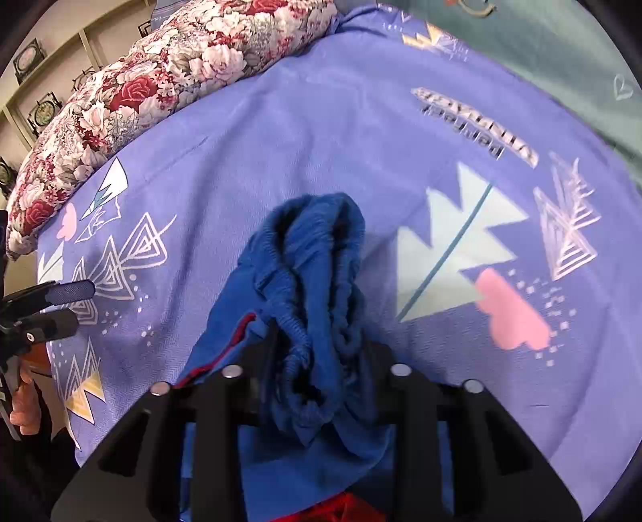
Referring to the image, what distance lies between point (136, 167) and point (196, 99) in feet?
0.524

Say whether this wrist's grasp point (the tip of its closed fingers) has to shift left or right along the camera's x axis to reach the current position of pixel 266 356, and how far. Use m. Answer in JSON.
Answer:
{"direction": "left", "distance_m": 0.020}

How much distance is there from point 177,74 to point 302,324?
41.0 centimetres

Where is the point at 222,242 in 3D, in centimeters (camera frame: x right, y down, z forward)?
(-8.2, -1.7, 19.9)

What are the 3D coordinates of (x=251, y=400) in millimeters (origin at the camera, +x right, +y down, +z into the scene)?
(-21, 43, 67)

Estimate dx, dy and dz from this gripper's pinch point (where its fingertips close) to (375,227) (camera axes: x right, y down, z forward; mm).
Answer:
(44, -64, 59)

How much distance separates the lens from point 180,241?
205 millimetres

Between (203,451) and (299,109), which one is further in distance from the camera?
(299,109)

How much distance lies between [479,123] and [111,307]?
1.427 feet

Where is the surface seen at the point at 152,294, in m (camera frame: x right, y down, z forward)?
(-0.147, 0.028, 0.183)

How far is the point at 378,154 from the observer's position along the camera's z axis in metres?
0.216

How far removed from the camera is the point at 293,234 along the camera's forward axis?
0.124 meters

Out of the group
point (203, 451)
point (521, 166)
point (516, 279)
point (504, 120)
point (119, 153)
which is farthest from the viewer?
point (119, 153)

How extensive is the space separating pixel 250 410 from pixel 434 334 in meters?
0.133

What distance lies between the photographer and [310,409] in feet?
0.294

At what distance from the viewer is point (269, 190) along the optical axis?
215 mm

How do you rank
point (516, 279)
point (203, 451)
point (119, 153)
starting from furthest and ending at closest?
point (119, 153) → point (516, 279) → point (203, 451)

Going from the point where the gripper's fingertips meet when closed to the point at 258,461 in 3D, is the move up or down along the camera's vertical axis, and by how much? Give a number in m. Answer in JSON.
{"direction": "down", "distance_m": 0.070}

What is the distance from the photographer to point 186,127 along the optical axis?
28.7 centimetres

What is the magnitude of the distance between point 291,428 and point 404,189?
195 millimetres

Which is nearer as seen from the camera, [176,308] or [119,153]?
[176,308]

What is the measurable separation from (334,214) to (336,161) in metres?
0.121

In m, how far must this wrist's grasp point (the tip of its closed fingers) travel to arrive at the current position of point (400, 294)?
0.069

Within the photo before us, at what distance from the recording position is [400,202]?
0.195 meters

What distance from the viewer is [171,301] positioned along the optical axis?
0.179 meters

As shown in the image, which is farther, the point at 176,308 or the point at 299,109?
the point at 299,109

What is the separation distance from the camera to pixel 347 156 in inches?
8.65
